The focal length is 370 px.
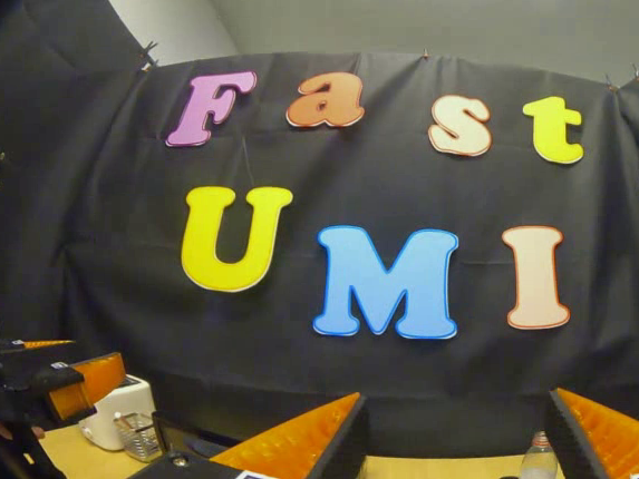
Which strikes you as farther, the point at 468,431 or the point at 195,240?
the point at 195,240

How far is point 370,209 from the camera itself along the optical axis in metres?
0.844

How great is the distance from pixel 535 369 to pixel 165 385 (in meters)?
0.968

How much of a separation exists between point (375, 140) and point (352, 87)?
227mm

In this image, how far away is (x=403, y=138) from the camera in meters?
0.876

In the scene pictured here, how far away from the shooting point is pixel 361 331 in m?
0.778

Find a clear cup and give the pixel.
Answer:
(138, 436)

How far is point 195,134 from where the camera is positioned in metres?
1.052

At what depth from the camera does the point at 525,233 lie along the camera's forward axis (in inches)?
28.54

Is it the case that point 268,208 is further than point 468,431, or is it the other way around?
point 268,208

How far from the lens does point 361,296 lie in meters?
0.793

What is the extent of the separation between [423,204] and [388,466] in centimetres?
69.1

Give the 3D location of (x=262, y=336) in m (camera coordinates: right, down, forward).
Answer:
(-0.150, 0.257, 0.839)

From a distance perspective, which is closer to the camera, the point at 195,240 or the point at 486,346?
the point at 486,346

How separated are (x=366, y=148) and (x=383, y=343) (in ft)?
1.776

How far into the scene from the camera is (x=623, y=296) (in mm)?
608

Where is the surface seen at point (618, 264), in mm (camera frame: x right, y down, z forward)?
(699, 68, 636)

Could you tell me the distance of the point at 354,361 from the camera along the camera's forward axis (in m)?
0.766
